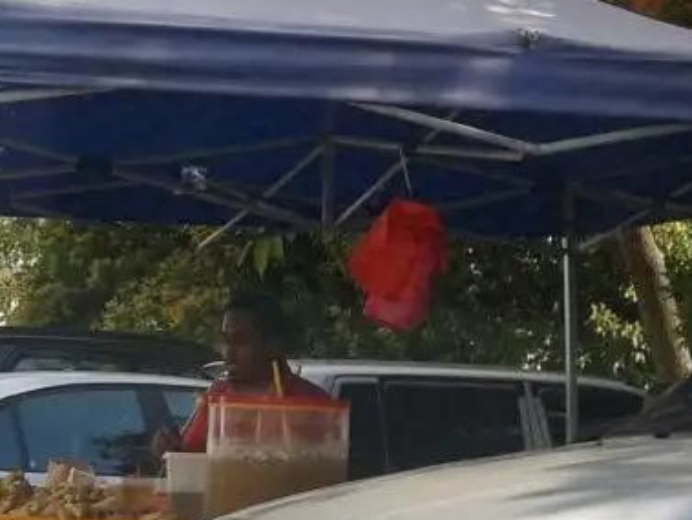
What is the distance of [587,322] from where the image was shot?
1303cm

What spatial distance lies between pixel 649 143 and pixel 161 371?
487 centimetres

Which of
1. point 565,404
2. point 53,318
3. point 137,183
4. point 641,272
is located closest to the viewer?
point 137,183

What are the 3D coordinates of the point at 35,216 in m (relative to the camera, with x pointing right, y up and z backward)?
(-1.34, 0.19, -7.39)

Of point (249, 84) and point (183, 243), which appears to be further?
point (183, 243)

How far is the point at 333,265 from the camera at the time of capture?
11525 millimetres

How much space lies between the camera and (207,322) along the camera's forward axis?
13.8m

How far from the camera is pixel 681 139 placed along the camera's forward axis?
6228 millimetres

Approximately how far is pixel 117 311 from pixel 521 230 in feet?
29.9

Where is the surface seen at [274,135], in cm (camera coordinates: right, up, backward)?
(-27, 47, -648)

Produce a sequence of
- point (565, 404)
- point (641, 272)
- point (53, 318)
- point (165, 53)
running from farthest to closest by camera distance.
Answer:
point (53, 318) → point (641, 272) → point (565, 404) → point (165, 53)

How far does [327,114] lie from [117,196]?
1465 mm

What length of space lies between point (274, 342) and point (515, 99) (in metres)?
1.85

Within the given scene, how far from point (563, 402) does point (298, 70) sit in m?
4.39

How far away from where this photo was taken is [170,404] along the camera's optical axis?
29.3 feet

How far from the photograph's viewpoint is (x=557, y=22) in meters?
5.01

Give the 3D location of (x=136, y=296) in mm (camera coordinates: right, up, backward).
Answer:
(-1956, -340, -15970)

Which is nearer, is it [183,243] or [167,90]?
[167,90]

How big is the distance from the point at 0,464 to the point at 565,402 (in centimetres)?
279

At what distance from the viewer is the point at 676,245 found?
40.6ft

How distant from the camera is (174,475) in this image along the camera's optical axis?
479cm

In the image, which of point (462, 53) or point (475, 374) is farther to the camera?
point (475, 374)

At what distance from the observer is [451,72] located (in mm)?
4515
